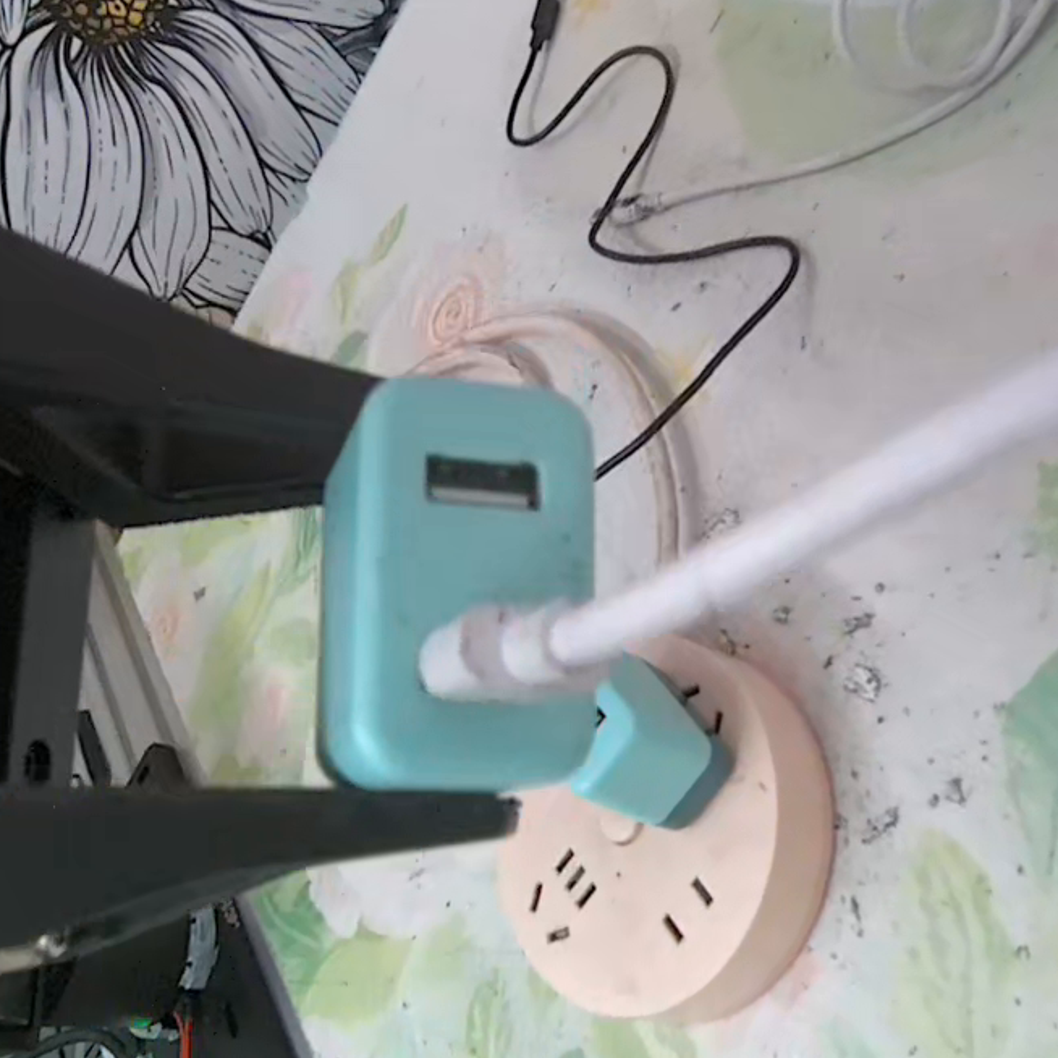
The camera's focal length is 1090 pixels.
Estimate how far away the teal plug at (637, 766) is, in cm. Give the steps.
Actual size ~ 3.1 cm
Edge pixels: (607, 808), (685, 703)
Size in pixels = sqrt((685 - 607)**2 + (808 - 703)**2) = 131 px
Distance = focal length * actual size / size in pixels = 1090 * 3.1 / 131 = 25.8 cm
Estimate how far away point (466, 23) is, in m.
0.521
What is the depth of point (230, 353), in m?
0.132
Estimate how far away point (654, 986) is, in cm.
28.5
